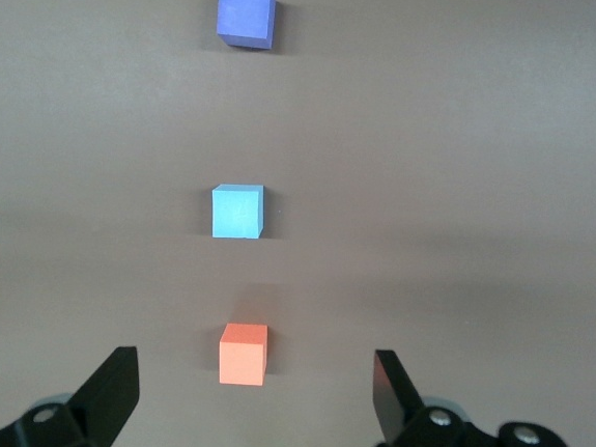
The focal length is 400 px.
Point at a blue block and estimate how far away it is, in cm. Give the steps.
Position in the image: (237, 213)
Opposite edges: (237, 185), (237, 238)
Size in pixels = 238 - 185 = 53 px
Real size ≈ 6.7 cm
Depth = focal length × real size / size in pixels = 400 × 6.7 / 53 = 50.6 cm
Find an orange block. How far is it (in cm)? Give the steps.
Position in the image: (244, 354)
Opposite edges: (241, 385), (244, 324)
Size in pixels = √((244 - 241)² + (385 - 324)²) = 61 px
Real size ≈ 8.4 cm
Depth = focal length × real size / size in pixels = 400 × 8.4 / 61 = 55.1 cm
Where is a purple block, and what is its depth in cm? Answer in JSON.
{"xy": [247, 14], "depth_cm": 46.2}
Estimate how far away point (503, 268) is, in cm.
56.9
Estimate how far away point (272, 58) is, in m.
0.529
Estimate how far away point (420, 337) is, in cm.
59.4
